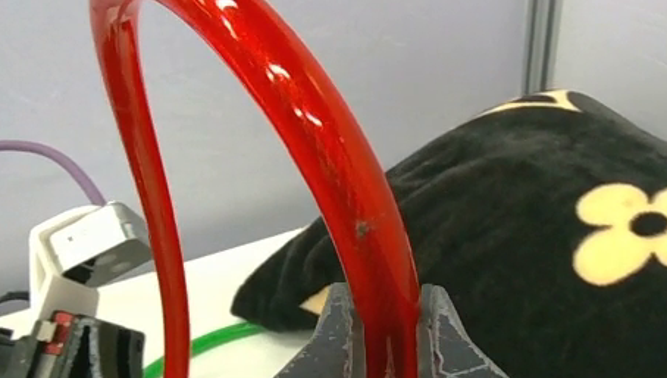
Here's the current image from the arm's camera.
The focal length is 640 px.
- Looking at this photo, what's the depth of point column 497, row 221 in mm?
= 457
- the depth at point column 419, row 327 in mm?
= 112
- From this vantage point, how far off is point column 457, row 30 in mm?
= 753
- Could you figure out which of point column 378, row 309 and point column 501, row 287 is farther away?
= point column 501, row 287
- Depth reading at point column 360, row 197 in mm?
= 100
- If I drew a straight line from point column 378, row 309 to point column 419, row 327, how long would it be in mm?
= 8
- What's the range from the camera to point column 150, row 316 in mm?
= 664
